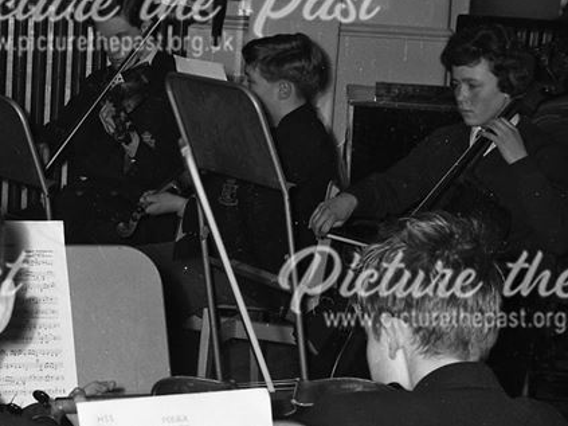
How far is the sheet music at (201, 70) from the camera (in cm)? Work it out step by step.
Edges: (174, 63), (225, 73)
Actual size ≈ 11.8 cm
Size in pixels = √((225 − 174)² + (73 − 63)²) = 52 px
Focal length ≈ 1560 px
Depth = focal length × actual size / size in pixels = 1560 × 11.8 / 52 = 354.0 cm
